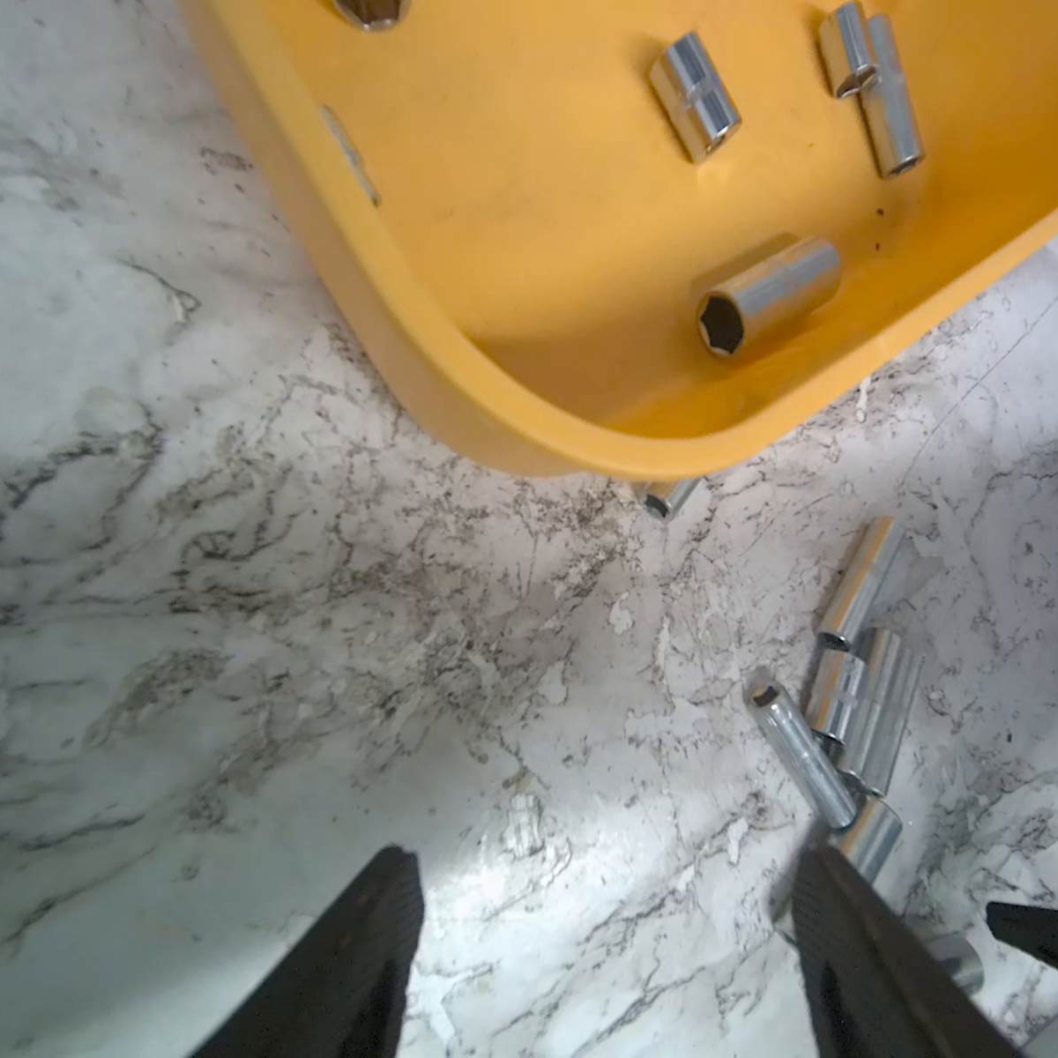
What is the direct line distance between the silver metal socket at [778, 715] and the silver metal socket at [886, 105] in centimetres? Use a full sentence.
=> Going straight from the silver metal socket at [778, 715] to the silver metal socket at [886, 105] covers 19.6 centimetres.
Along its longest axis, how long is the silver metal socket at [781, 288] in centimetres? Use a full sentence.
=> The estimate for the length of the silver metal socket at [781, 288] is 4.8 centimetres.
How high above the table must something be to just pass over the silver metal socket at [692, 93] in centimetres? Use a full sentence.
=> Measured up from the table, the highest point of the silver metal socket at [692, 93] is at 1.6 centimetres.
